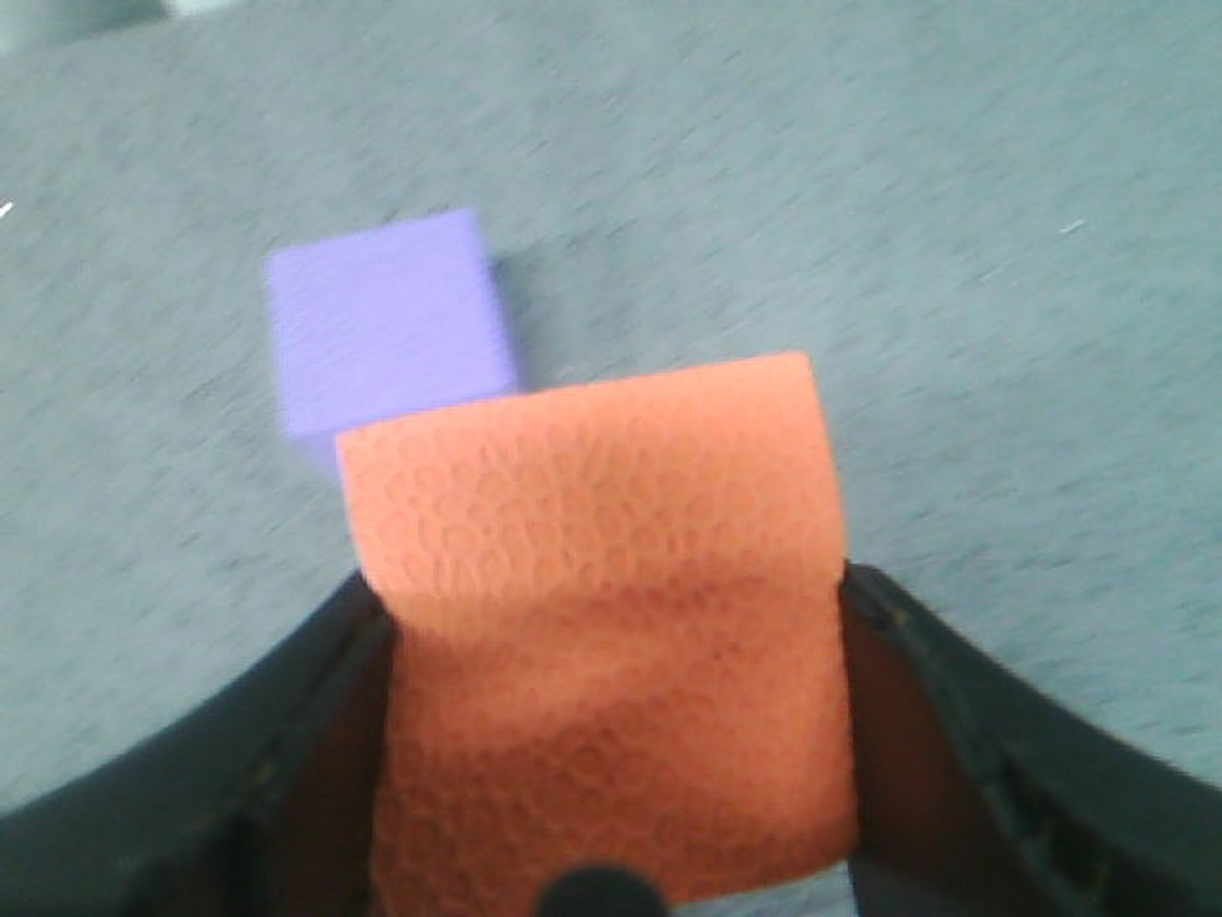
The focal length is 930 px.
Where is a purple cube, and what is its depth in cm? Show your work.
Position in the image: (388, 323)
Opposite edges: (280, 367), (503, 317)
Size in the image = sqrt((503 - 280)**2 + (367 - 317)**2) = 229 px
True size ~ 6.2 cm
Distance from the camera = focal length * true size / size in the image = 930 * 6.2 / 229 = 25.2 cm
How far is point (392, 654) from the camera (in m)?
0.10
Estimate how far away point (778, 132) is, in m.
0.34
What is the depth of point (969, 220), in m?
0.32
